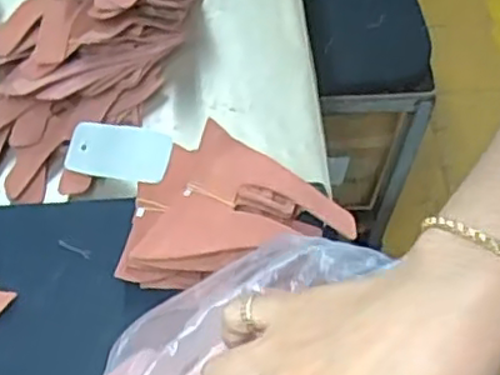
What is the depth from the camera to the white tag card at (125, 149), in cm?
72.8
